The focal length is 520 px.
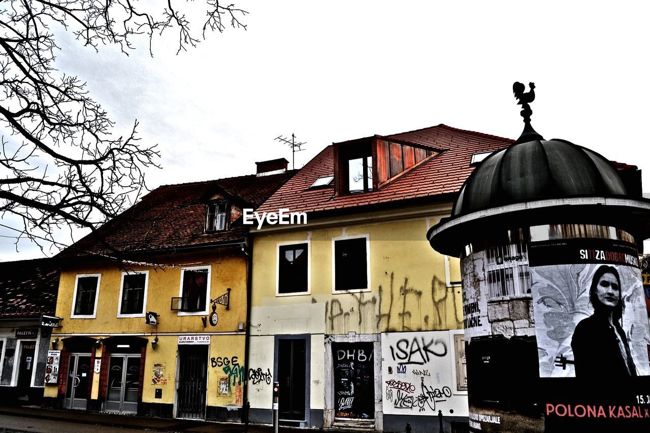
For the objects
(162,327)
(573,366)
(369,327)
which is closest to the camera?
(573,366)

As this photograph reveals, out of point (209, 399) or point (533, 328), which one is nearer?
point (533, 328)

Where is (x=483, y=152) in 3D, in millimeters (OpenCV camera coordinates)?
(5243, -2138, 17281)

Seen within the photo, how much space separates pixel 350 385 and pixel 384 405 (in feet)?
4.39

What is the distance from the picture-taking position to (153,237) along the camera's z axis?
2103 cm

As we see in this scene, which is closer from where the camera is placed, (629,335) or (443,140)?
(629,335)

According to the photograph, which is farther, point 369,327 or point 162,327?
point 162,327

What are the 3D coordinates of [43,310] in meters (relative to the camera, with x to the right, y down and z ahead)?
(-11.64, 3.91, 21.59)

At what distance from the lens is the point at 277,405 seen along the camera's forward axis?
1273 centimetres

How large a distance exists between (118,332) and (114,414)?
291cm

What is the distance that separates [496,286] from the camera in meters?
5.84

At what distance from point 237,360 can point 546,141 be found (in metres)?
13.4

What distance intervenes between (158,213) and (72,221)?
17.8 m

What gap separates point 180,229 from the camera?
2086 centimetres

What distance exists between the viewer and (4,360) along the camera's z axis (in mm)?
22172

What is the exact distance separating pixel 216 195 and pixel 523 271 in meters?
15.6

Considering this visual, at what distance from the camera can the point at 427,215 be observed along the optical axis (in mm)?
15203

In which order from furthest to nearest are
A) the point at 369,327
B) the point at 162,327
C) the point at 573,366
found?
1. the point at 162,327
2. the point at 369,327
3. the point at 573,366

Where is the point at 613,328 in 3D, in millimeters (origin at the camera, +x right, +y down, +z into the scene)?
(2919, 1137, 5281)

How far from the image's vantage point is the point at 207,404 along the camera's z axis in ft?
56.5

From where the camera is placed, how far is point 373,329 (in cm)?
1524

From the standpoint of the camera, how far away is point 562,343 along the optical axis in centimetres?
529

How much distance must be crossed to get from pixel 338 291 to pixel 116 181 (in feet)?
35.3
